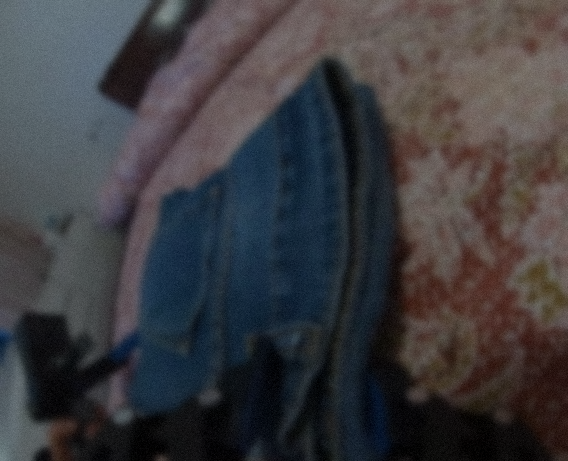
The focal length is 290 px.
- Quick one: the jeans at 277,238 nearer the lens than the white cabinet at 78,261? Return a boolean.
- True
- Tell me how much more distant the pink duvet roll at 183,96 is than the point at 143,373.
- It's 20.6 in deeper.
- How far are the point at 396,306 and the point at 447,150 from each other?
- Somewhere around 2.7 in.
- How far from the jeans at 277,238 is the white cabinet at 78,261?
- Roughly 82.8 in.
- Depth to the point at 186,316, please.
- I'd say 7.2 in.
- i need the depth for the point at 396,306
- 3.9 in or so.
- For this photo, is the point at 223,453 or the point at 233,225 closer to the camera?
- Looks like the point at 223,453.
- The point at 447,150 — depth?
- About 4.2 in from the camera.
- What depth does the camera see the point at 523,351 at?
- It's 2.2 in away.
